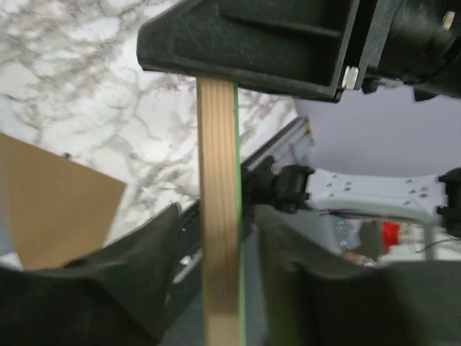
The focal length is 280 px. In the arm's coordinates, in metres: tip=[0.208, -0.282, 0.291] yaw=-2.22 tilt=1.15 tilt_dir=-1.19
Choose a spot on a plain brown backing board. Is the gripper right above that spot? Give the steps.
Plain brown backing board: at (61, 207)
Going straight down, the gripper lands at: (52, 196)
Error right in the picture ≈ 0.011 m
Error up in the picture ≈ -0.013 m
Picture right, in the arm's axes = (cos(yaw), sin(yaw)) = (cos(-2.22), sin(-2.22)) = (-0.605, -0.797)
Picture up, in the arm's axes = (-sin(yaw), cos(yaw)) = (0.797, -0.605)
Move = error right × picture right + error up × picture up = 0.011 × (-0.605, -0.797) + (-0.013) × (0.797, -0.605) = (-0.017, -0.001) m
Goal = tip + move = (0.208, -0.282) + (-0.017, -0.001) = (0.191, -0.283) m
Distance to move = √((-0.017)² + (-0.001)²) = 0.017 m
Lined up (within 0.02 m)? 0.017 < 0.02, so yes
